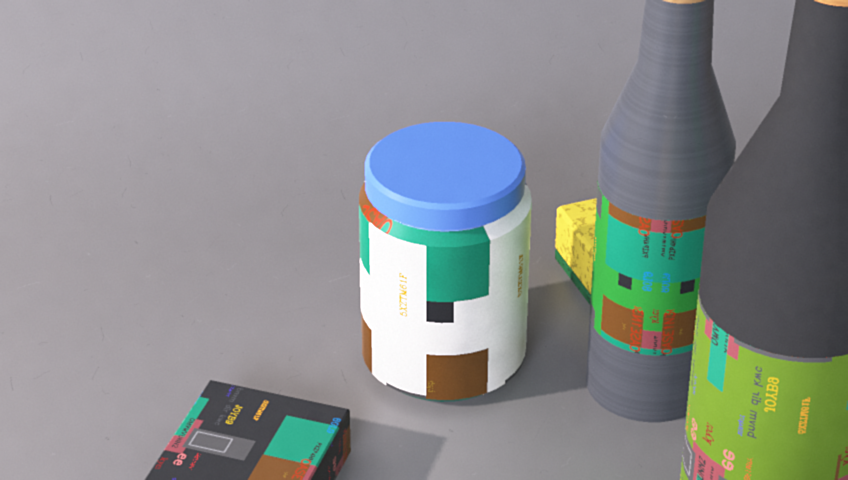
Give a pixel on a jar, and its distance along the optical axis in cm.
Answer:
(444,260), 89.3 cm

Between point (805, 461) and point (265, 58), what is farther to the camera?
point (265, 58)

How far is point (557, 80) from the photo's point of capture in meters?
1.198

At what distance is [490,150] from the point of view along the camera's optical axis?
0.918 meters

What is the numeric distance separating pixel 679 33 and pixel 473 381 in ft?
0.665

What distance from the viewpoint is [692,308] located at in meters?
0.900

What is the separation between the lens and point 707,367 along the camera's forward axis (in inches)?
30.09

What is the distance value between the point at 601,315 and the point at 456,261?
0.076 metres

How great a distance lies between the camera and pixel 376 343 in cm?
94.0

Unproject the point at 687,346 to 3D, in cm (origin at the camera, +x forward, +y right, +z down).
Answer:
(91.2, 12.1, 4.9)

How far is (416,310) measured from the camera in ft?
2.991

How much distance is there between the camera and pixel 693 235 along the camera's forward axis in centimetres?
87.6

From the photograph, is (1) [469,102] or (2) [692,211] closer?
(2) [692,211]

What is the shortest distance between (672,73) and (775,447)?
0.574 ft

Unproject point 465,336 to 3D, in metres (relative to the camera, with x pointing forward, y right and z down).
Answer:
(0.919, 0.019, 0.045)

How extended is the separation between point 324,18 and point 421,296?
0.398 m

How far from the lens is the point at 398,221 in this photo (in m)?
0.893

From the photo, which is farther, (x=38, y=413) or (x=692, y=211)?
(x=38, y=413)
